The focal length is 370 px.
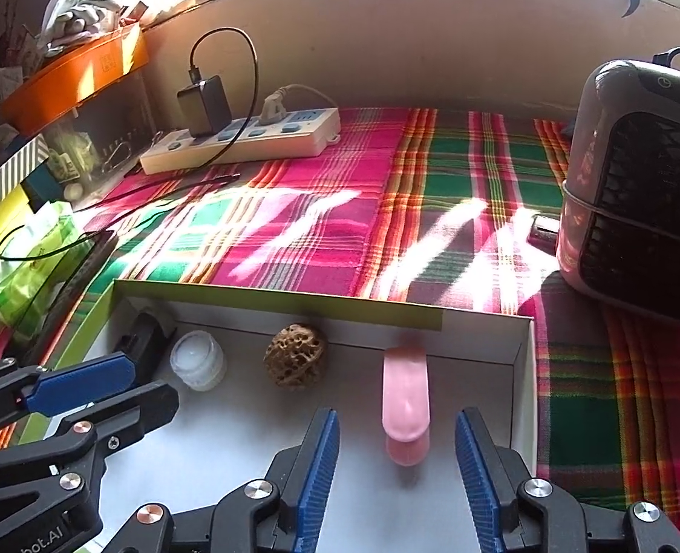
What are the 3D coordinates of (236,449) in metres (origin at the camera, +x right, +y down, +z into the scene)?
(-0.049, 0.076, 0.152)

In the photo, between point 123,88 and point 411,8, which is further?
point 123,88

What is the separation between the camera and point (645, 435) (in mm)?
114

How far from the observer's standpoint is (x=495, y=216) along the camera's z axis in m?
0.240

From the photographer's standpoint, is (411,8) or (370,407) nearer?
(370,407)

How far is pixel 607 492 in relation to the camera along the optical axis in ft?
0.339

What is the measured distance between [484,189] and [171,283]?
0.743 feet

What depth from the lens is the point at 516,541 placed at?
5.5cm

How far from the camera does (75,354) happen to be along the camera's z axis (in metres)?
0.179

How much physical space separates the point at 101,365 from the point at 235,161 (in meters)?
0.284

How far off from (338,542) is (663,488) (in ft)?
0.471

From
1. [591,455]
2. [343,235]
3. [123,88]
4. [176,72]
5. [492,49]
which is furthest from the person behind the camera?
[176,72]

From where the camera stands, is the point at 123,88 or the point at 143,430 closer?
the point at 143,430

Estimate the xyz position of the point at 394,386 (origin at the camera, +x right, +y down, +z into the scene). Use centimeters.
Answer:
(2.0, 4.1, 13.6)

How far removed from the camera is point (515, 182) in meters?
0.271

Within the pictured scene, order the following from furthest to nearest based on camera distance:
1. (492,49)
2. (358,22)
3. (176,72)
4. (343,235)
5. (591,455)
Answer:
(176,72)
(358,22)
(492,49)
(343,235)
(591,455)

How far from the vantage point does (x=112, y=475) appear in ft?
0.491

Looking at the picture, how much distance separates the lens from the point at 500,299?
187 mm

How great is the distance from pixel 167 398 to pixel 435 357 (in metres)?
0.120

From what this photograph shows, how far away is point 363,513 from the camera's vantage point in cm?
12.3

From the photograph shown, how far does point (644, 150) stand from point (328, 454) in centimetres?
16.5

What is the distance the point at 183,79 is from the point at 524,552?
654 mm

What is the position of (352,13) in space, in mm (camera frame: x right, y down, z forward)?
(2, -334, 385)
